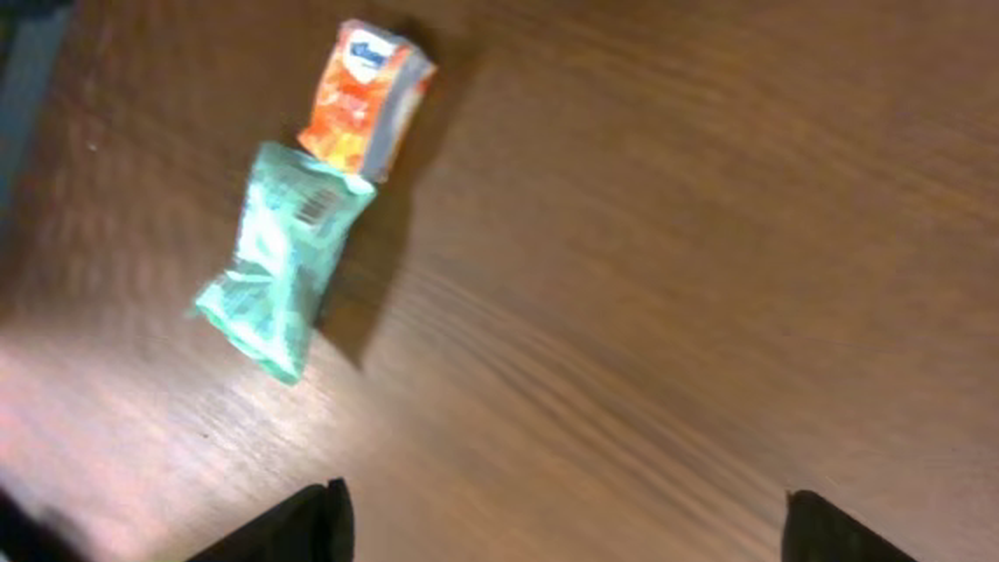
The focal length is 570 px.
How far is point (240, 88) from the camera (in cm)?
36.8
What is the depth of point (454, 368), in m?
0.32
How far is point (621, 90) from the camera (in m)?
0.28
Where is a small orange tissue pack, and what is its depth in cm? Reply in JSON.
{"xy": [378, 70], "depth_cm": 29.6}
